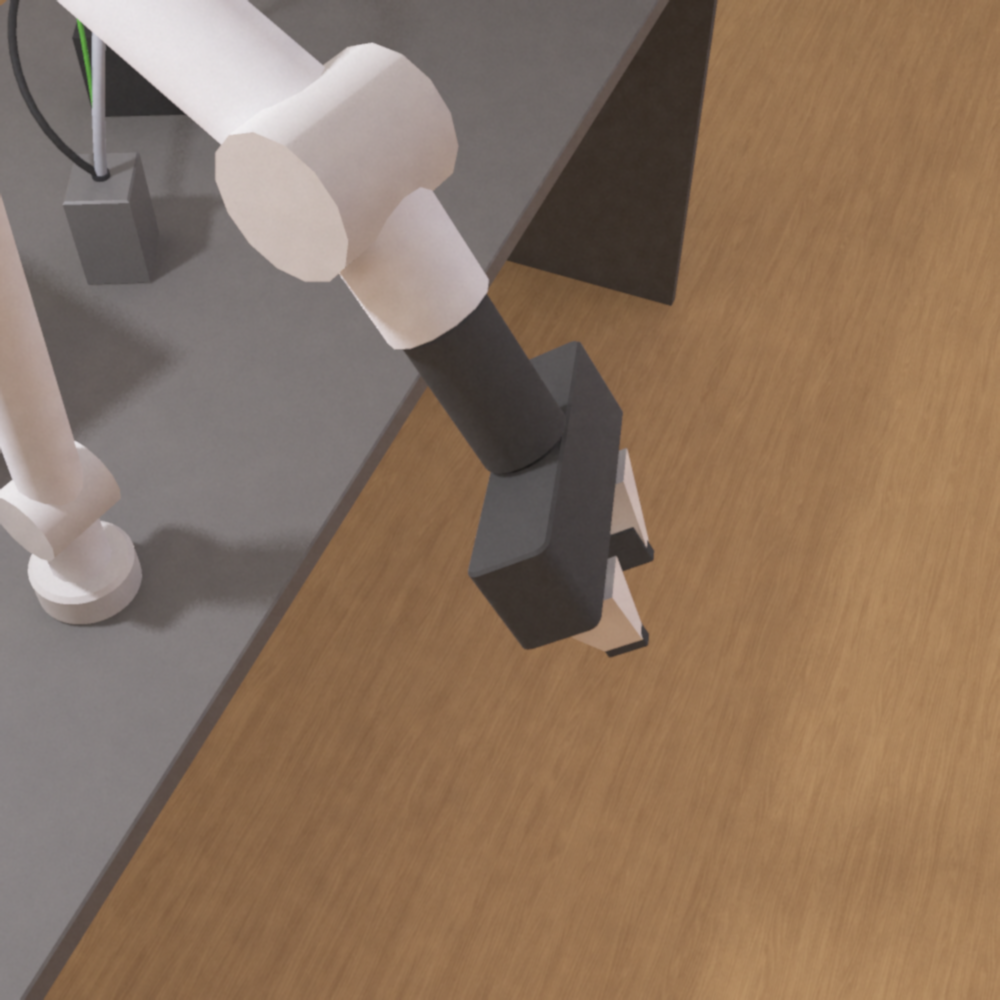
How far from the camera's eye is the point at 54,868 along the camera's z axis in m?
0.890

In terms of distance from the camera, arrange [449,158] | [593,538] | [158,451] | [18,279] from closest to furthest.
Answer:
[449,158], [593,538], [18,279], [158,451]

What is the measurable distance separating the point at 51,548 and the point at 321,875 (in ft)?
2.746

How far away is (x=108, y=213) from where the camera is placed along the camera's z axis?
1197mm

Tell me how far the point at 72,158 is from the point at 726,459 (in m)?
1.188

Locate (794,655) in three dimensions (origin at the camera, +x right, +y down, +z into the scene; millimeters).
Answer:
(414, 219, 1846)

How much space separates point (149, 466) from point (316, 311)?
0.230 meters

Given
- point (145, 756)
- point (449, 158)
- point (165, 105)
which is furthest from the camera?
point (165, 105)

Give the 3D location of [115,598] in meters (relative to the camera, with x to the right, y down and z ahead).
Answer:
(-0.295, 0.075, 1.006)

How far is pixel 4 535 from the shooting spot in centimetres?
107.0

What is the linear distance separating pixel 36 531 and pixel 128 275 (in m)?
0.408

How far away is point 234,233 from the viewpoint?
131.2 cm

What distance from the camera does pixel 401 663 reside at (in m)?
1.835

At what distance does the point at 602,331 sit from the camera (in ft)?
7.416

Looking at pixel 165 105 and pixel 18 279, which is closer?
pixel 18 279

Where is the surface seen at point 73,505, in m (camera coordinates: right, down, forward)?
(-0.304, 0.004, 0.934)

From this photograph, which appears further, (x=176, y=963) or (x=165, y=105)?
(x=176, y=963)

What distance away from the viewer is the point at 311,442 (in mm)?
1136

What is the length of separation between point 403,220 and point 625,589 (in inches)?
7.22

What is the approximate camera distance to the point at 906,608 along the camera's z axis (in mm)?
1897

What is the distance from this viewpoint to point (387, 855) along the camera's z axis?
5.432ft

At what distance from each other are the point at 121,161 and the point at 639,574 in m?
0.998

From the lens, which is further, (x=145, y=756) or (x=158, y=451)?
(x=158, y=451)
